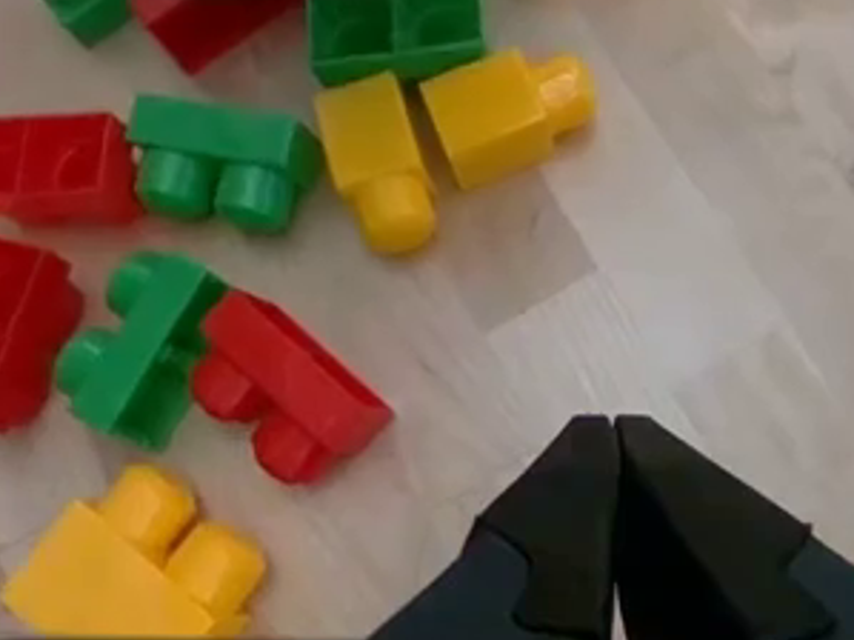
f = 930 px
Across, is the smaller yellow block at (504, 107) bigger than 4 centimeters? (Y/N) Y.
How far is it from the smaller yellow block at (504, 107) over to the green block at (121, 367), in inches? Around 6 inches.
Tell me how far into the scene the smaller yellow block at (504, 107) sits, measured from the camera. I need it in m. Around 0.32 meters.
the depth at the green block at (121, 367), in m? Around 0.30 meters.
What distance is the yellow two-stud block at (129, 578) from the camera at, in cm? Around 29 centimeters.
